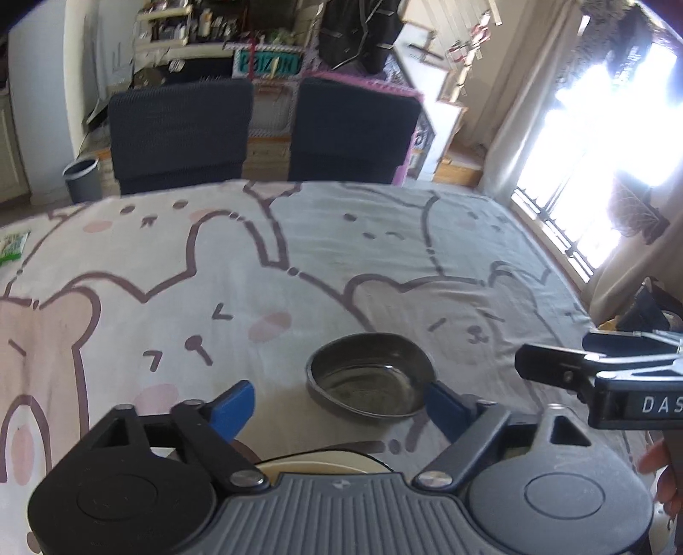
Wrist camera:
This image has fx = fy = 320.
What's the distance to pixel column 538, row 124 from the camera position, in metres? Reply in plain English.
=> Measured from the camera, pixel column 538, row 124 is 1.960 metres away.
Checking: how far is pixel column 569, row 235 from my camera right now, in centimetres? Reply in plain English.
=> In camera coordinates, pixel column 569, row 235 has a depth of 210.1 centimetres.
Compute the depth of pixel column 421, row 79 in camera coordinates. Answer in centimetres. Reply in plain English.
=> The distance between the lens and pixel column 421, row 79 is 162.5 centimetres.
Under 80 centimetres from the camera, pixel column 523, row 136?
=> nope
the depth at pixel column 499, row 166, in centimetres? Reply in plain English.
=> From where the picture was taken, pixel column 499, row 166 is about 228.5 centimetres away.
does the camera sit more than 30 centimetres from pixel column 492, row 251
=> yep
